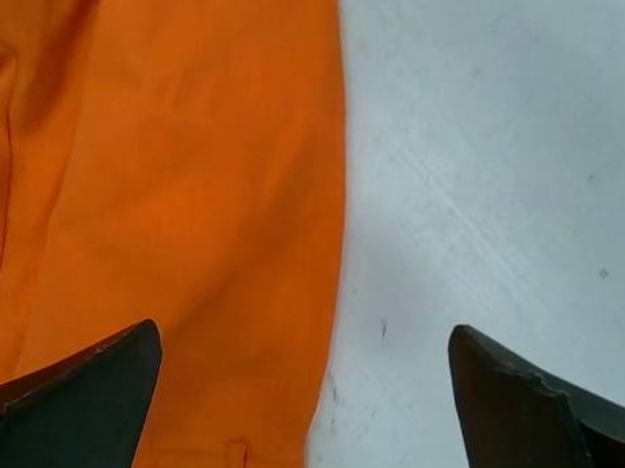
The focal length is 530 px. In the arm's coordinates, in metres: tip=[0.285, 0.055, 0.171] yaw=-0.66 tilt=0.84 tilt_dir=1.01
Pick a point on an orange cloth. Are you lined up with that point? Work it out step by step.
Orange cloth: pixel (118, 114)
Going straight down, the gripper lands at: (342, 293)
Offset right in the image ≈ -0.110 m
Offset up in the image ≈ 0.091 m
Image right, in the arm's axes = (cos(yaw), sin(yaw)) = (cos(-0.66), sin(-0.66)) = (0.790, -0.613)
Image up, in the arm's axes = (-sin(yaw), cos(yaw)) = (0.613, 0.790)
Move = offset right × image right + offset up × image up = -0.110 × (0.790, -0.613) + 0.091 × (0.613, 0.790) = (-0.031, 0.139) m
New position = tip + move = (0.285, 0.055) + (-0.031, 0.139) = (0.254, 0.194) m
Distance to move = √((-0.031)² + 0.139²) = 0.142 m
Lined up (within 0.02 m)? 0.142 ≥ 0.02, so no
